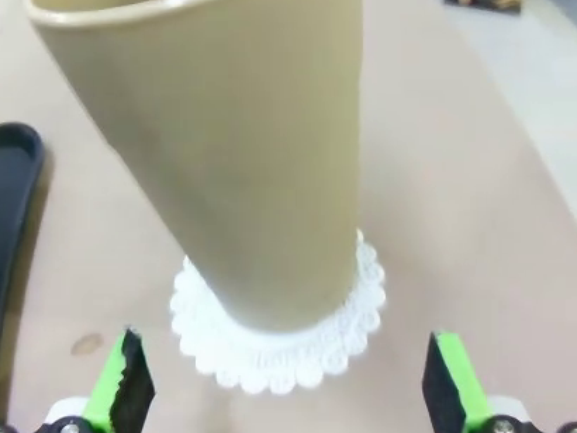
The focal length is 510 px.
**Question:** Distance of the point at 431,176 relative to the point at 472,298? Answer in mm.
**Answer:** 72 millimeters

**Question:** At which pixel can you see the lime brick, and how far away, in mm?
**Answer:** not in view

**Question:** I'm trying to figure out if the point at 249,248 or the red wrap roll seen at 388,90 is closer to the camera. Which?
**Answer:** red wrap roll not found

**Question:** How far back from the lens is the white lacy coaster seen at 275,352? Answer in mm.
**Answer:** 206 millimeters

